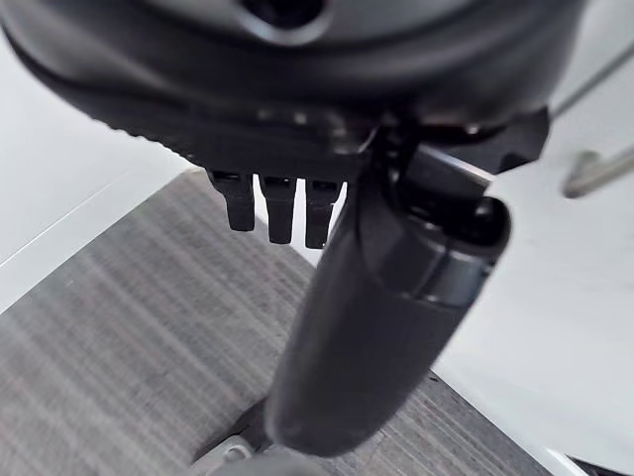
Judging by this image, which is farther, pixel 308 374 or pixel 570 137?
pixel 570 137

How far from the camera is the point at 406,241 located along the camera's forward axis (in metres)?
0.051

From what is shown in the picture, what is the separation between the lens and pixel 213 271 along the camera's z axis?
61.4cm

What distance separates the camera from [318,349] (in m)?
0.065

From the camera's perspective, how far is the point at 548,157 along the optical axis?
5.87 inches

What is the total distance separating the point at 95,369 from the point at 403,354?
648mm

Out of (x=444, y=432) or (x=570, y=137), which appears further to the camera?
(x=444, y=432)

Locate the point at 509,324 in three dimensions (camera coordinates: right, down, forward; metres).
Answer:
(0.183, 0.077, 0.308)

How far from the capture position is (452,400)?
0.619m

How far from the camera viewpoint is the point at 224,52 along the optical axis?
0.141 feet

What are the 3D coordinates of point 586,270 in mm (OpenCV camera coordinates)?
(161, 13, 189)

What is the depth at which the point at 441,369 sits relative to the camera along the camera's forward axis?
61.4 cm

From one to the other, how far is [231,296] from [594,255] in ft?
1.859

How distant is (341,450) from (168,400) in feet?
1.857

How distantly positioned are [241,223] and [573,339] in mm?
291

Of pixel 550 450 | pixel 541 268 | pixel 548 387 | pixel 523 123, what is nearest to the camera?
pixel 523 123

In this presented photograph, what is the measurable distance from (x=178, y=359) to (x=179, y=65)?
1.994 feet

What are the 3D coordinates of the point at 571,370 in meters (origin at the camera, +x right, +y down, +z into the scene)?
(0.240, 0.121, 0.299)

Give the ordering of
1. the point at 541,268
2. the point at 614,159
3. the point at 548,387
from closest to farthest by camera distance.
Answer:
the point at 614,159, the point at 541,268, the point at 548,387

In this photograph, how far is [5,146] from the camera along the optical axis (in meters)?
0.371

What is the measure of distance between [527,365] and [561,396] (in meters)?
0.059

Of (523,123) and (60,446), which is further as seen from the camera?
(60,446)

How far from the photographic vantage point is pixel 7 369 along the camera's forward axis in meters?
0.493
